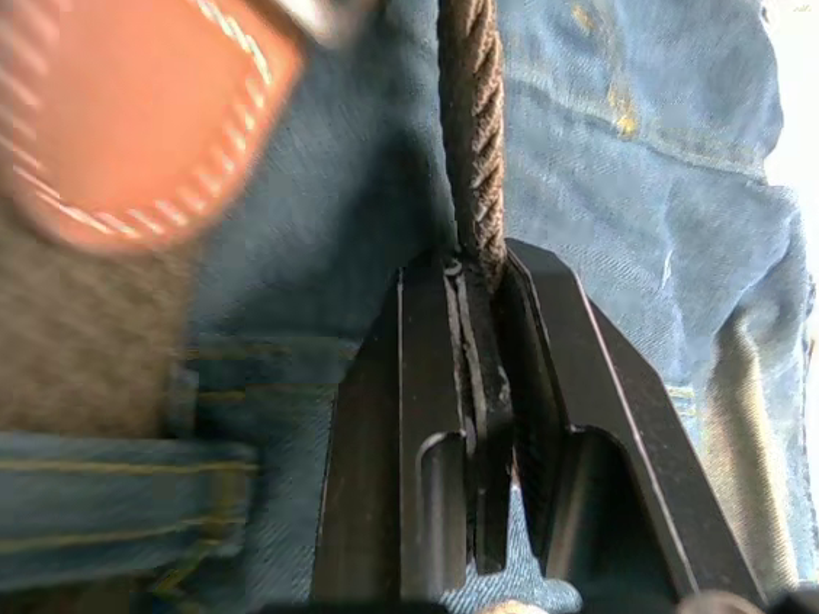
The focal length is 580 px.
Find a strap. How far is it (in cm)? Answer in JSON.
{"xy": [61, 510], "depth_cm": 6.1}
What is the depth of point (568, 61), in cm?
15.1
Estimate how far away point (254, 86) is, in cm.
7.0
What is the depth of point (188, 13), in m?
0.060
